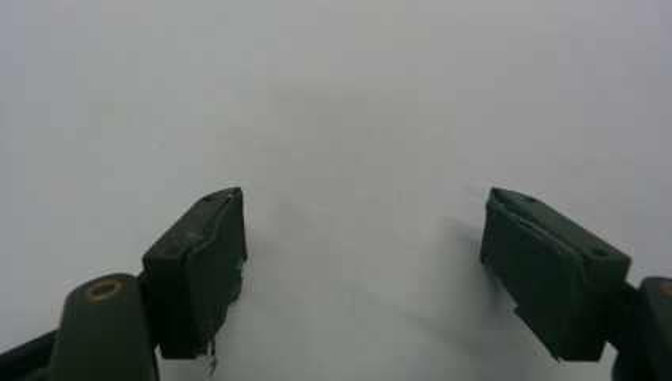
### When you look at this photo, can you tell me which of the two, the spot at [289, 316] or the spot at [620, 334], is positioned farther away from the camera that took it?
The spot at [289, 316]

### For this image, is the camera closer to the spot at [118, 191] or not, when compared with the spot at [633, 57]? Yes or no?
Yes

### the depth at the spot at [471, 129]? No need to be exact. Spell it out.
One hundred thirty-five millimetres

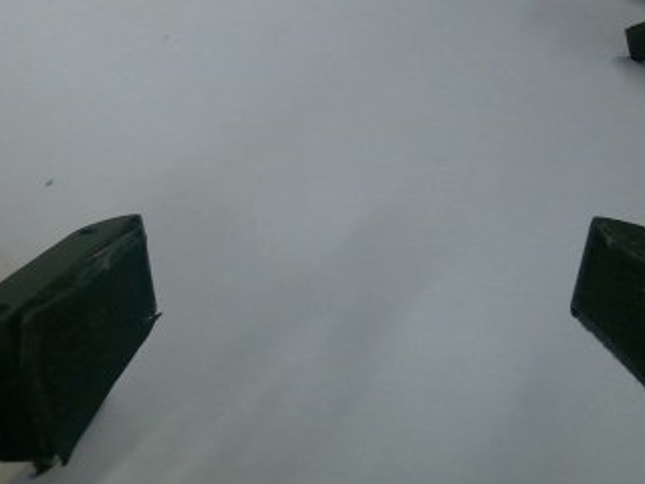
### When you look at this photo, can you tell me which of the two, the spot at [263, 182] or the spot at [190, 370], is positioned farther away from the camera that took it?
The spot at [263, 182]

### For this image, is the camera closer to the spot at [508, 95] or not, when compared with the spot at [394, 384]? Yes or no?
No

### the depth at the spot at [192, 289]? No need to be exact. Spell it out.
One hundred ninety-two millimetres

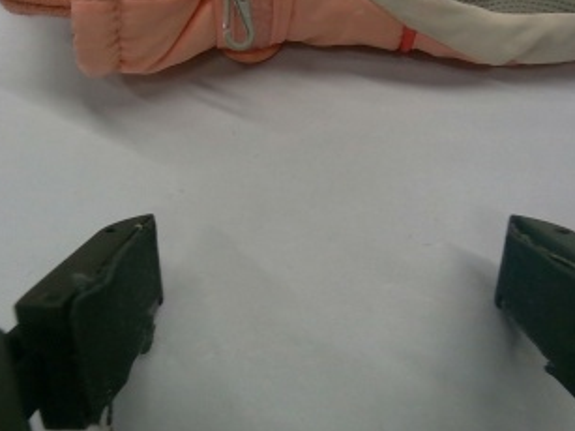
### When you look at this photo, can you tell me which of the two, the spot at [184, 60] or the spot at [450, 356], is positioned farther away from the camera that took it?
The spot at [184, 60]

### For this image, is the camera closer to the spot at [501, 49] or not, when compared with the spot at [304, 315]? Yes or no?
No

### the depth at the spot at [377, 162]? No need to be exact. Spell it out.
One hundred twenty-six millimetres

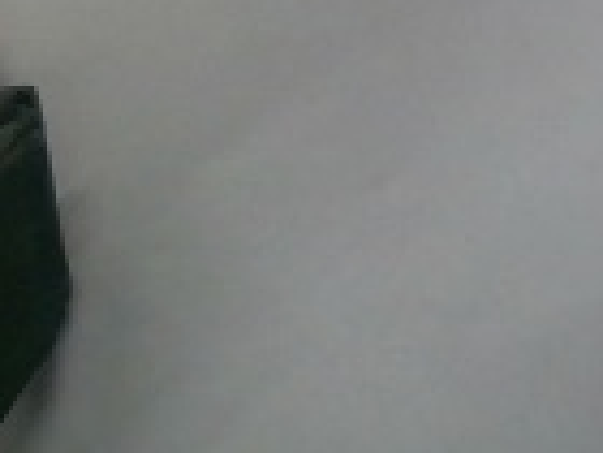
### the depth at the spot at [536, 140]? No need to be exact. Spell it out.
One hundred one millimetres

